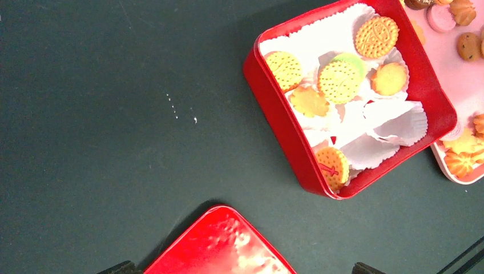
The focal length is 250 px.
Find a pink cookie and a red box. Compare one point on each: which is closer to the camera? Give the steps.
Pink cookie: at (442, 23), depth ≈ 34.5 cm
Red box: at (426, 92), depth ≈ 29.2 cm
Depths: 29.2 < 34.5
Answer: red box
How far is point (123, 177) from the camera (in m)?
0.254
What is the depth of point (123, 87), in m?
0.262
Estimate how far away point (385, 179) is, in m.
0.315
